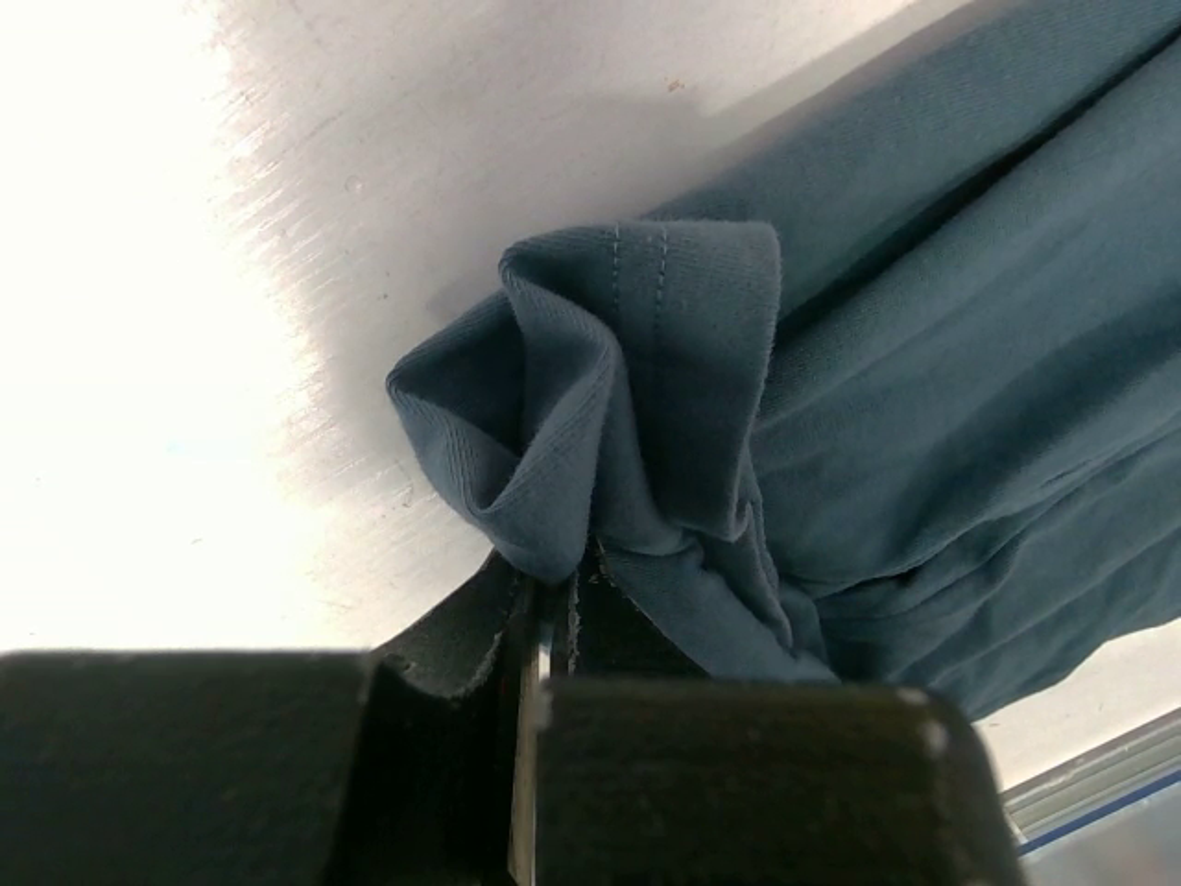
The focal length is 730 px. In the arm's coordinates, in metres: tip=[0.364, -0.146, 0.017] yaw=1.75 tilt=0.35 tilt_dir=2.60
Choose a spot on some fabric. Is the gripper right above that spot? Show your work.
Fabric: pixel (851, 401)
Where the gripper would land: (550, 502)
Offset right in the image ≈ 0.061 m
Offset up in the image ≈ 0.023 m
Image right, in the arm's axes = (cos(yaw), sin(yaw)) = (cos(1.75), sin(1.75)) = (-0.178, 0.984)
Image up, in the arm's axes = (-sin(yaw), cos(yaw)) = (-0.984, -0.178)
Move = offset right × image right + offset up × image up = 0.061 × (-0.178, 0.984) + 0.023 × (-0.984, -0.178) = (-0.033, 0.056) m
Goal = tip + move = (0.364, -0.146) + (-0.033, 0.056) = (0.331, -0.090) m
Length of the move = √((-0.033)² + 0.056²) = 0.065 m
Lined up (within 0.02 m)? 0.065 ≥ 0.02, so no
